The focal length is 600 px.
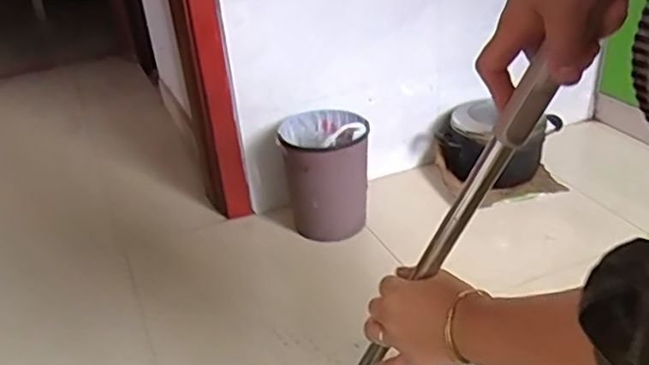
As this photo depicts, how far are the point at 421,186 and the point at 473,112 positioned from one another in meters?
0.281

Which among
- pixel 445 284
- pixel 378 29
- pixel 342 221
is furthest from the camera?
pixel 378 29

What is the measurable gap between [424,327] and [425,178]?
1.390 meters

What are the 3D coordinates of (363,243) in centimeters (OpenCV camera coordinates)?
(11.6, 18.3, 178.8)

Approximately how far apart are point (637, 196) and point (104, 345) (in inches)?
63.50

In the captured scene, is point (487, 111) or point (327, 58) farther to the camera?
point (487, 111)

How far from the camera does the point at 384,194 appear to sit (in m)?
1.815

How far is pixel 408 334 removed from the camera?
0.504 meters

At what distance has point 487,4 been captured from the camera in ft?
5.987

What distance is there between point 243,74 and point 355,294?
710 millimetres

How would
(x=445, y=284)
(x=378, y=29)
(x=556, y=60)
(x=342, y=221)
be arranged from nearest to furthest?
(x=556, y=60) → (x=445, y=284) → (x=342, y=221) → (x=378, y=29)

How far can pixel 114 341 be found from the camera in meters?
1.845

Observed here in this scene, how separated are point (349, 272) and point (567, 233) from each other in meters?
0.629

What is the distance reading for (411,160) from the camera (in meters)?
1.844

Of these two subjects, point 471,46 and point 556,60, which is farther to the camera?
point 471,46

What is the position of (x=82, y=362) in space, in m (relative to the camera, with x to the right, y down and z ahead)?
(-0.698, 0.518, 1.730)

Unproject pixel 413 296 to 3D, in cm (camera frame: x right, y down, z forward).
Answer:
(7.7, 9.8, 51.3)

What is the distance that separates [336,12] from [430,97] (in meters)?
0.405

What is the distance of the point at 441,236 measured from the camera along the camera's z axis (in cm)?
50.5

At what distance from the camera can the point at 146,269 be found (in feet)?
5.058

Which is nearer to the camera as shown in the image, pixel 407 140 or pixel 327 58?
pixel 327 58

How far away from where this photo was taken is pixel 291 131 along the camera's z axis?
1557 millimetres

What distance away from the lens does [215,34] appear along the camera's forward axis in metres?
1.582
